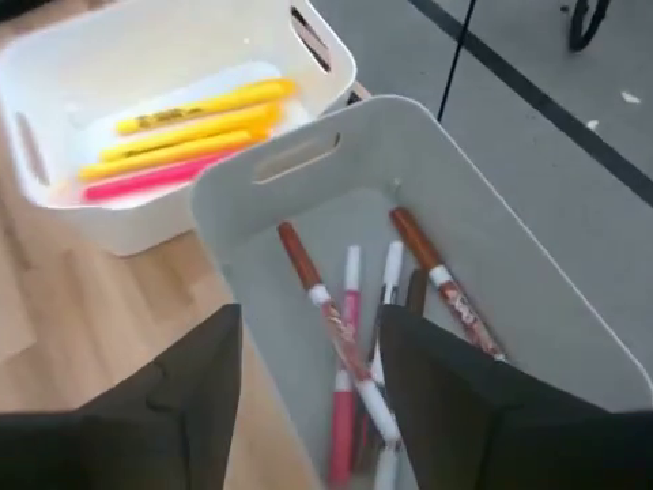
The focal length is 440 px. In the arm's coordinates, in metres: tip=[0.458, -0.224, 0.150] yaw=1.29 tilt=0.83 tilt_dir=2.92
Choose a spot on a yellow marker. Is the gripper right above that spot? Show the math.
Yellow marker: at (268, 90)
Where the gripper would land: (310, 405)
Gap right in the image ≈ -0.024 m
Gap up in the image ≈ 0.223 m
Image right, in the arm's axes = (cos(yaw), sin(yaw)) = (cos(1.29), sin(1.29)) = (0.277, 0.961)
Image up, in the arm's axes = (-sin(yaw), cos(yaw)) = (-0.961, 0.277)
Move = gap right × image right + gap up × image up = -0.024 × (0.277, 0.961) + 0.223 × (-0.961, 0.277) = (-0.221, 0.039) m
New position = tip + move = (0.458, -0.224) + (-0.221, 0.039) = (0.237, -0.185) m
Length of the move = √((-0.221)² + 0.039²) = 0.224 m
Lined up (within 0.02 m)? 0.224 ≥ 0.02, so no
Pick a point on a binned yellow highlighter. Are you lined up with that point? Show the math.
Binned yellow highlighter: at (157, 155)
Where the gripper would land: (310, 405)
Gap right in the image ≈ -0.104 m
Gap up in the image ≈ 0.168 m
Image right, in the arm's axes = (cos(yaw), sin(yaw)) = (cos(1.29), sin(1.29)) = (0.277, 0.961)
Image up, in the arm's axes = (-sin(yaw), cos(yaw)) = (-0.961, 0.277)
Move = gap right × image right + gap up × image up = -0.104 × (0.277, 0.961) + 0.168 × (-0.961, 0.277) = (-0.190, -0.053) m
New position = tip + move = (0.458, -0.224) + (-0.190, -0.053) = (0.268, -0.277) m
Length of the move = √((-0.190)² + (-0.053)²) = 0.197 m
Lined up (within 0.02 m)? 0.197 ≥ 0.02, so no
